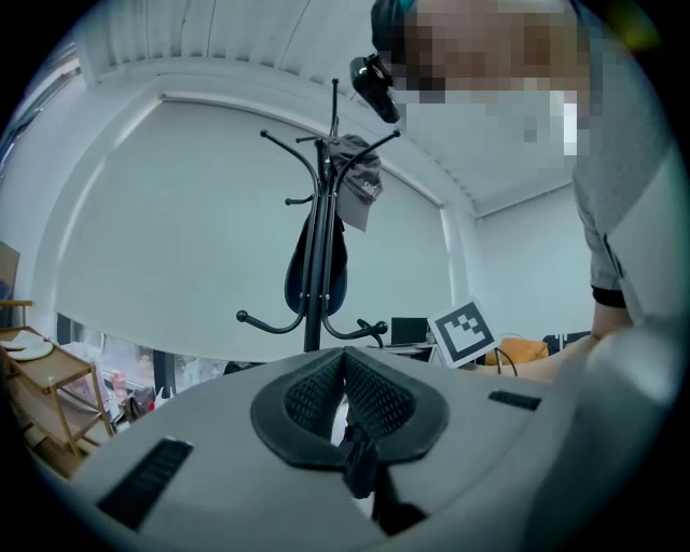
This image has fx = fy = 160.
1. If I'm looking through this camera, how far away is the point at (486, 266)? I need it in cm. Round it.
approx. 216 centimeters
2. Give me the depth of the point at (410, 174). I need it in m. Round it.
approx. 1.71 meters
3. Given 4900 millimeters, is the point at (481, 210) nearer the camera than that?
yes
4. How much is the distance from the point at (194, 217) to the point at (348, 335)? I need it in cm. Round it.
approx. 102 centimeters
